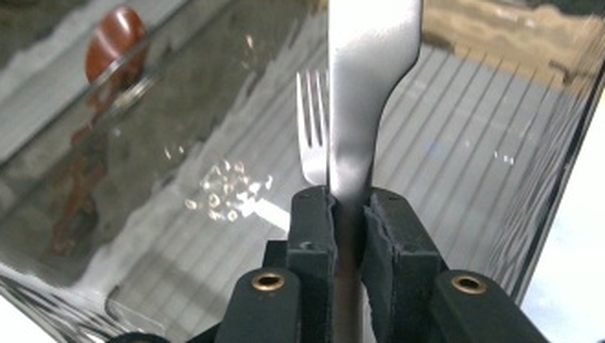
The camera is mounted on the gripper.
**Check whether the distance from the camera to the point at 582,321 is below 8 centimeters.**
nope

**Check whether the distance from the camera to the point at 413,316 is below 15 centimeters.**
yep

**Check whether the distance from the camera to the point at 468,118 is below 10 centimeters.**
nope

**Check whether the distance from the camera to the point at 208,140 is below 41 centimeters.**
yep

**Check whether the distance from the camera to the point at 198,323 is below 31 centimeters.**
yep

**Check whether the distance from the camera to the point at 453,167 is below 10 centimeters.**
nope

